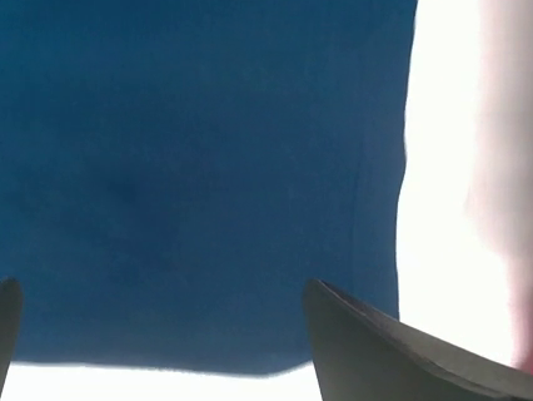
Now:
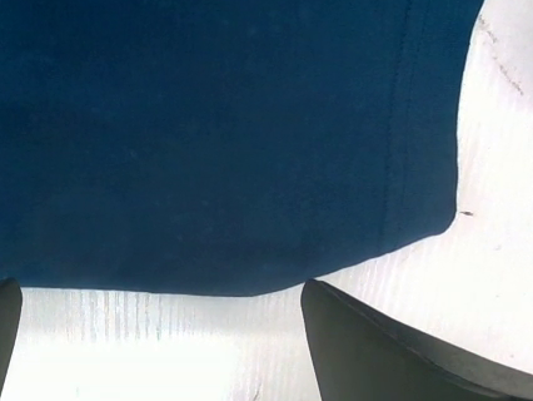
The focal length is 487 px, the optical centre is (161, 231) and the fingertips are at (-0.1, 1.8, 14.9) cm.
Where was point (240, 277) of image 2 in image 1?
[250, 349]
